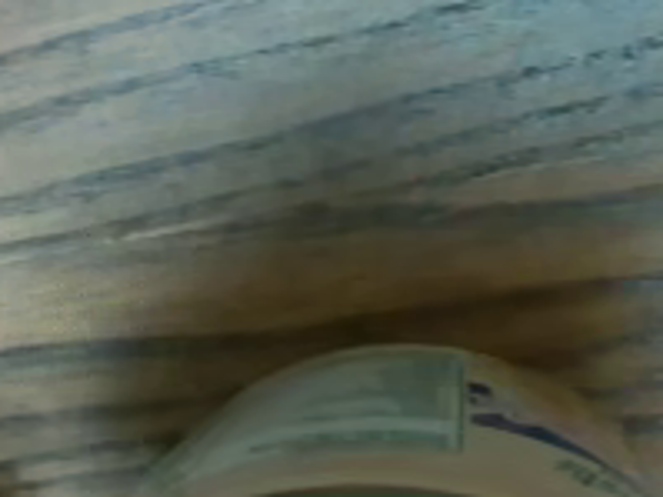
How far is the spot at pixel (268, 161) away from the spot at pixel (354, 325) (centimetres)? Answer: 2.1
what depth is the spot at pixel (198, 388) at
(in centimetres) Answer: 12.6
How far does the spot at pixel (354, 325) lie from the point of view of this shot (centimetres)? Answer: 12.3
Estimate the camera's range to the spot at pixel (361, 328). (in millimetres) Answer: 123
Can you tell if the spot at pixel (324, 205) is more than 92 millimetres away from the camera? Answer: Yes.
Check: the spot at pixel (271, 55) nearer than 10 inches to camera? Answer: Yes.
